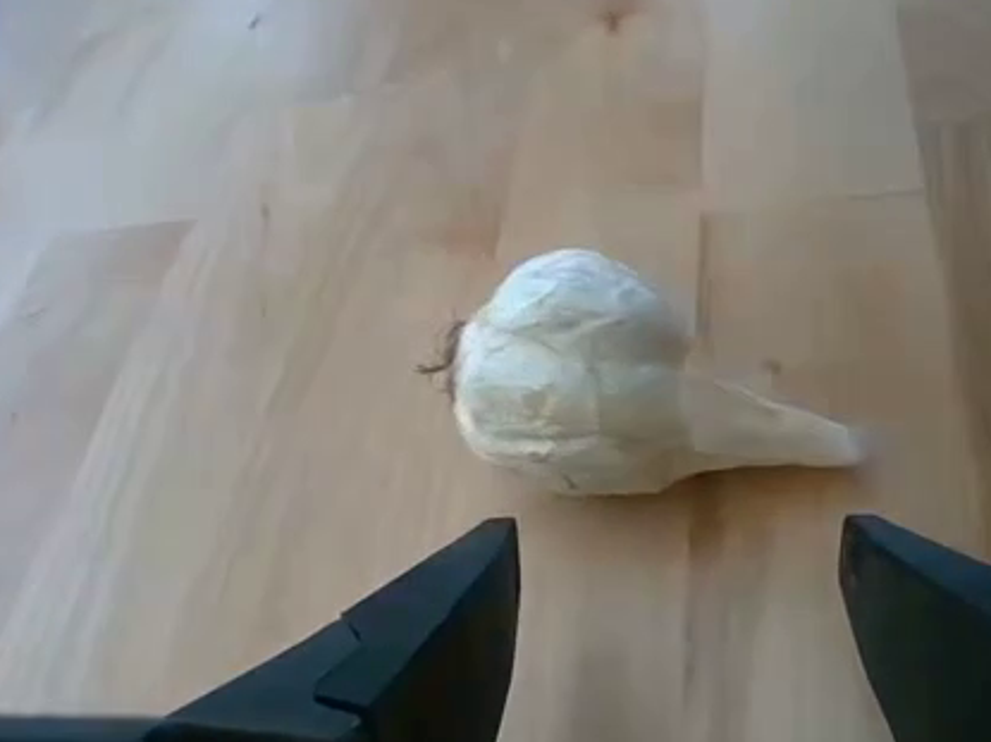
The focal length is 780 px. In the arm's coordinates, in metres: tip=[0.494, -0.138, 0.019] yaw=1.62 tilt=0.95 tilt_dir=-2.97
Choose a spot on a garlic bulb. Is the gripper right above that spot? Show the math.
Garlic bulb: pixel (586, 411)
Going straight down, the gripper lands at: (690, 614)
Gap right in the picture ≈ -0.012 m
Gap up in the picture ≈ 0.023 m
Picture right, in the arm's axes = (cos(yaw), sin(yaw)) = (cos(1.62), sin(1.62)) = (-0.049, 0.999)
Picture up, in the arm's axes = (-sin(yaw), cos(yaw)) = (-0.999, -0.049)
Move = gap right × picture right + gap up × picture up = -0.012 × (-0.049, 0.999) + 0.023 × (-0.999, -0.049) = (-0.022, -0.013) m
Goal = tip + move = (0.494, -0.138) + (-0.022, -0.013) = (0.472, -0.151) m
Length of the move = √((-0.022)² + (-0.013)²) = 0.026 m
Lined up (within 0.02 m)? 0.026 ≥ 0.02, so no
